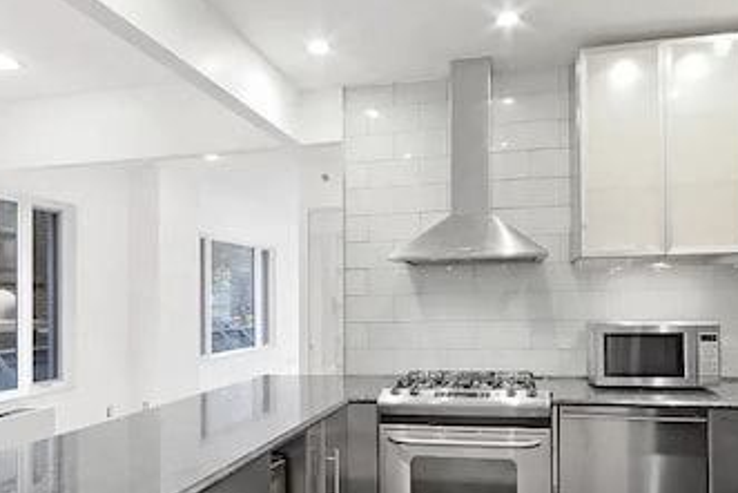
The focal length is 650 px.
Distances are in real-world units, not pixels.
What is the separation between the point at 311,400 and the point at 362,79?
6.23 ft

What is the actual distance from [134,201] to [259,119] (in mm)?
2802

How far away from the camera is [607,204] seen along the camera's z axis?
3.17m

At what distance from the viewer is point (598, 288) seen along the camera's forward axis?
136 inches

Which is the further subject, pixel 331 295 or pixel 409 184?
pixel 331 295

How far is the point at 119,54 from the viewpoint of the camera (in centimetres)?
366

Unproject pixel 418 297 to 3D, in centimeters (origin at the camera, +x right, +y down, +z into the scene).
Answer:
(29, 30, 372)

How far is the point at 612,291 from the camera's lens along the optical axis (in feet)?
11.3

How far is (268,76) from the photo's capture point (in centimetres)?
357

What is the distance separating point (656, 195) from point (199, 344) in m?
4.86

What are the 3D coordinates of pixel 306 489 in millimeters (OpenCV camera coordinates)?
(-242, 970, 2559)

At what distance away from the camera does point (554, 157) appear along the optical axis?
3.57m

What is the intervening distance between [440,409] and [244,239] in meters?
5.40

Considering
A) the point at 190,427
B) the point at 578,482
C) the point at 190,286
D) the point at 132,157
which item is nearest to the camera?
the point at 190,427

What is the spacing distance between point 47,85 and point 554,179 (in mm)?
3106

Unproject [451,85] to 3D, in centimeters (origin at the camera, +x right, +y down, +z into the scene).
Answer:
(45, -85, 356)

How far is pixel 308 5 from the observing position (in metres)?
2.91

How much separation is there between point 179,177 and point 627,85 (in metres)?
4.16

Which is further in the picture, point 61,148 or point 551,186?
point 61,148

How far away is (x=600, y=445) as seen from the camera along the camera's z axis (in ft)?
8.92

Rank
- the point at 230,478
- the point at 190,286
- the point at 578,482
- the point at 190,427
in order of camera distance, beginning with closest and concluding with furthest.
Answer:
1. the point at 230,478
2. the point at 190,427
3. the point at 578,482
4. the point at 190,286

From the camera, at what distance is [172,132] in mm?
4165
